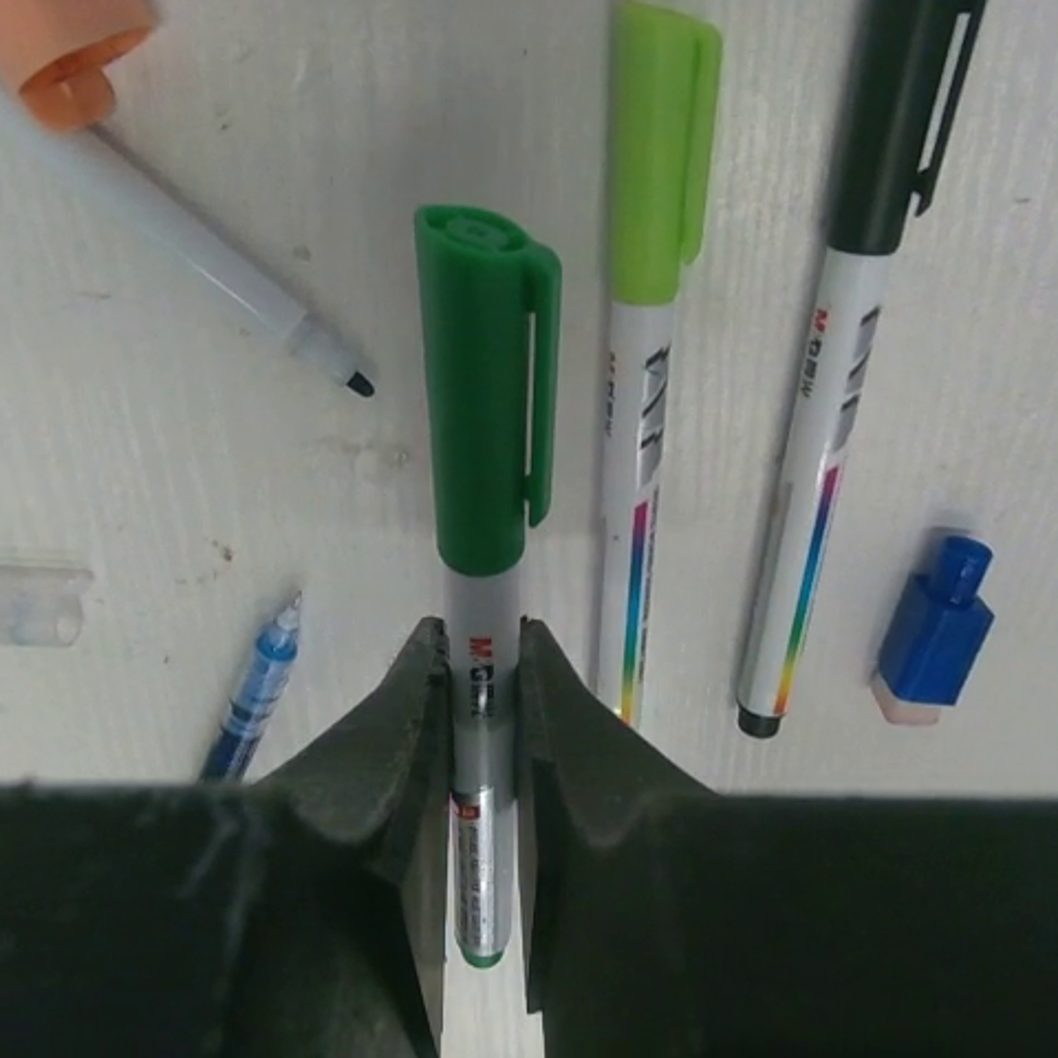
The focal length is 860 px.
<question>Is it wrong to say the orange cap near (47,49) isn't to the left of the blue cap near (940,627)?
1. no
2. yes</question>
<answer>2</answer>
<question>Using a camera frame where z increases straight out from the lens, is the z value of the orange cap near (47,49) larger than that of the blue cap near (940,627)?
1. yes
2. no</question>
<answer>2</answer>
<question>Which way should I push the orange cap near (47,49) to get it closer to the blue cap near (940,627): left or right, from the camera's view?
1. right
2. left</question>
<answer>1</answer>
<question>Moving straight from the camera at a steady speed, which of the green cap near (483,276) or the blue cap near (940,627) would be reached sooner?
1. the blue cap
2. the green cap</question>
<answer>2</answer>
